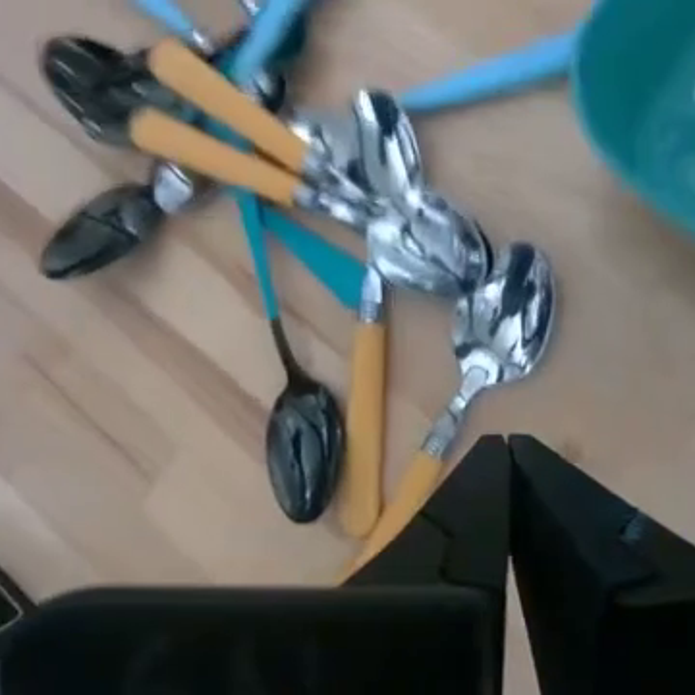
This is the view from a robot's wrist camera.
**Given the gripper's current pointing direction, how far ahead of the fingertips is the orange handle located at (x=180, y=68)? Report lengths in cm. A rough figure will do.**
around 22 cm

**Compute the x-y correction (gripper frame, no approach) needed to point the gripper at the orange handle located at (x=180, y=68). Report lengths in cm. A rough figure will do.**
left: 13 cm; up: 8 cm

